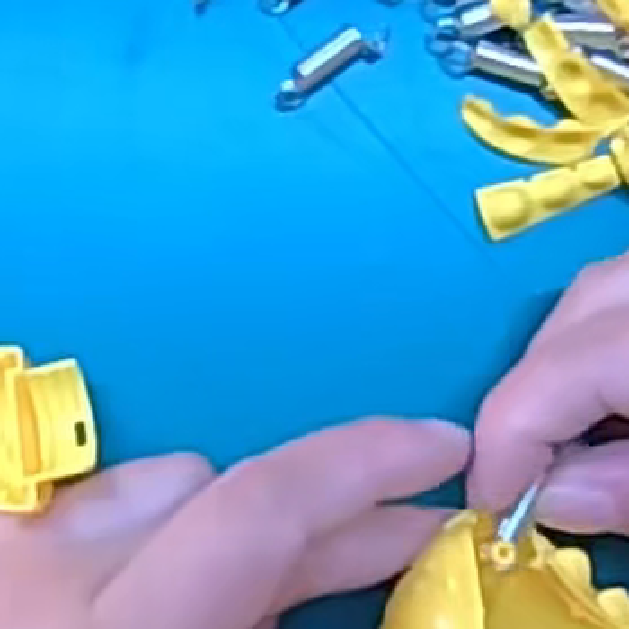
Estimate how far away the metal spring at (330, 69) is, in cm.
30.2
